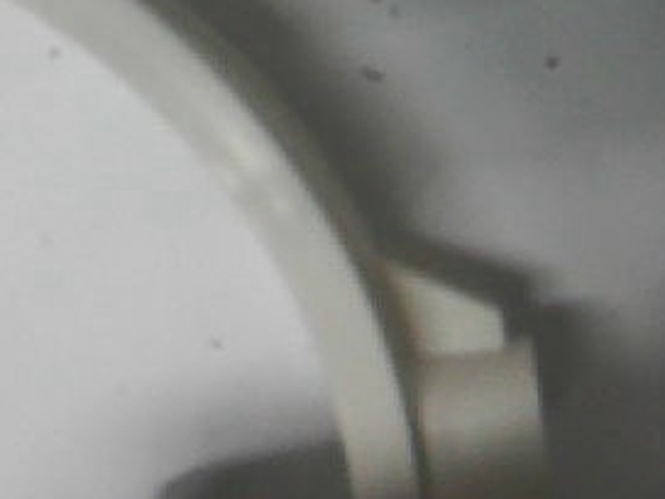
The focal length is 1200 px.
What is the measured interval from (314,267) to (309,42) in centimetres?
2.8

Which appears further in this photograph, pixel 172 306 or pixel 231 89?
pixel 172 306

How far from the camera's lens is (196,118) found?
0.343ft

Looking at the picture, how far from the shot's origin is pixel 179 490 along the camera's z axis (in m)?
0.130

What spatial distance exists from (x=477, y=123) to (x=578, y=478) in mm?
39

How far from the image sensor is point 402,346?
0.113 meters

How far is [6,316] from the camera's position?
130mm

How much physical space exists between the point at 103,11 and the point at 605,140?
0.051 metres

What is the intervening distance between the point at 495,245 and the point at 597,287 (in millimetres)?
12

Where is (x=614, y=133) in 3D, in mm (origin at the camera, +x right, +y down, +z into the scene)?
(29, -12, 122)

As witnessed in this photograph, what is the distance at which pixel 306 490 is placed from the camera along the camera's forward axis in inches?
5.06

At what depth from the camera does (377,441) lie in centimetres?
10.8

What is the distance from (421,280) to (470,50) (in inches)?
0.97

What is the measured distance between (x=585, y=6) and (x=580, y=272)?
2.7 centimetres

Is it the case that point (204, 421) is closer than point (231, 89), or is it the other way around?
point (231, 89)

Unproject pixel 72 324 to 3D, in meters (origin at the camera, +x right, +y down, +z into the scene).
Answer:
(-0.027, 0.008, 0.129)

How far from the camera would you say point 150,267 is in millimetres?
127

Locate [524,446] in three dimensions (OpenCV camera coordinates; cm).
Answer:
(1.8, 1.8, 11.1)

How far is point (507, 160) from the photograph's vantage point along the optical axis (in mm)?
123

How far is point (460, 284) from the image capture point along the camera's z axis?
12.5 cm

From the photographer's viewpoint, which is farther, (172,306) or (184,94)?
(172,306)
